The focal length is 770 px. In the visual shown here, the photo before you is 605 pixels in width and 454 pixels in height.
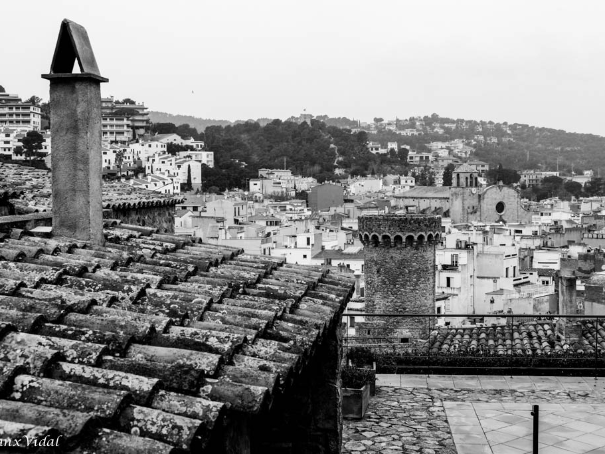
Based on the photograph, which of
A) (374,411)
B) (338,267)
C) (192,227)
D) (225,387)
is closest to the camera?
(225,387)

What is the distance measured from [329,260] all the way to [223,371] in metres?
37.3

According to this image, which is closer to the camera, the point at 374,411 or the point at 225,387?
the point at 225,387

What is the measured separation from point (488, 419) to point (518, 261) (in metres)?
37.1

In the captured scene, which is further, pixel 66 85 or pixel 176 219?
pixel 176 219

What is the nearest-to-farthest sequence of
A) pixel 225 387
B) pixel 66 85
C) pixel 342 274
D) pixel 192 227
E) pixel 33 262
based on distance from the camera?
pixel 225 387
pixel 33 262
pixel 66 85
pixel 342 274
pixel 192 227

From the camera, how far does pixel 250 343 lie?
3.35m

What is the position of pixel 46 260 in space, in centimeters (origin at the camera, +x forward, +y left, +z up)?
(414, 138, -18)

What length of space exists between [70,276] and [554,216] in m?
78.2

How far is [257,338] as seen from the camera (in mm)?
3478

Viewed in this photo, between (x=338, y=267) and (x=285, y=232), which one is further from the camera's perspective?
(x=285, y=232)

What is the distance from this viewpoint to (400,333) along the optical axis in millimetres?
22016

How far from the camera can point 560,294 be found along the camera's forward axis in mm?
25218

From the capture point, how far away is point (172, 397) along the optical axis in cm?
250

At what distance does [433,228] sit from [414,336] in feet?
14.3

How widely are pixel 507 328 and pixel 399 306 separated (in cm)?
787

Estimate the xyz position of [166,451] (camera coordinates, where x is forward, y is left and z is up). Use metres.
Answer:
(2.12, 0.38, -0.62)

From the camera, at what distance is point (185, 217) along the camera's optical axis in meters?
47.2

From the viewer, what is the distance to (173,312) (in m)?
3.56

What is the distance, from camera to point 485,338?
13.1 m

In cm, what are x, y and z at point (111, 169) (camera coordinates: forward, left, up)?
(7993, 1987, 602)

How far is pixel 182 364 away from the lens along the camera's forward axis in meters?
2.83

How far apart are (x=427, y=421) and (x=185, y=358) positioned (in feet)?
17.3
